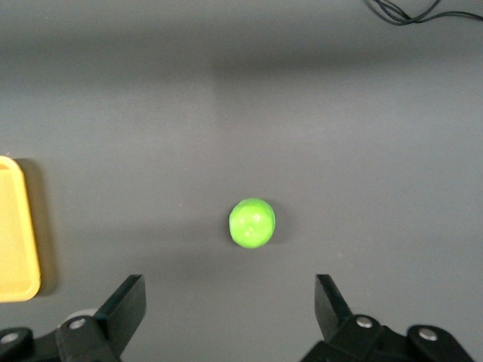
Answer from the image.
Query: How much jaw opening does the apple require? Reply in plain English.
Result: The apple has a width of 7.4 cm.
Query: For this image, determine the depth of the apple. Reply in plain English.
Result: From the viewpoint of this photo, the apple is 44.2 cm away.
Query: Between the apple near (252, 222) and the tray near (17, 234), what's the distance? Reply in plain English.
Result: As the crow flies, the apple to the tray is 44.9 cm.
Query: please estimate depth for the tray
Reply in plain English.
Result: Looking through the camera, the tray is about 54.2 cm away.
